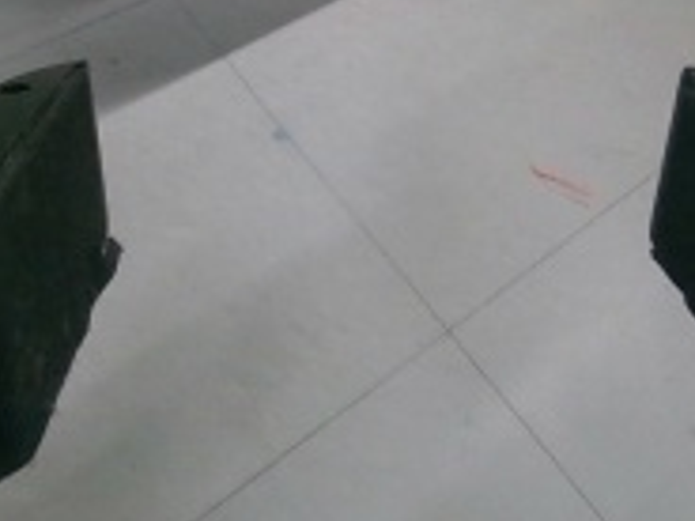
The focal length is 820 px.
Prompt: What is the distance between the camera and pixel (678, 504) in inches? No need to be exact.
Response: 6 inches

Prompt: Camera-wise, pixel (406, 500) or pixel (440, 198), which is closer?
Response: Pixel (406, 500)

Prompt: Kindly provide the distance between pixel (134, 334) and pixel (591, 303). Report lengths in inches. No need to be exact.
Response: 3 inches

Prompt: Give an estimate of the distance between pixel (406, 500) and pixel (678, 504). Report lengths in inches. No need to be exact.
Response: 2 inches

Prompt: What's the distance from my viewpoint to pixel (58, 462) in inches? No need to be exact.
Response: 5 inches

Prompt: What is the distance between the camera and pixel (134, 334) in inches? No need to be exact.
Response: 5 inches

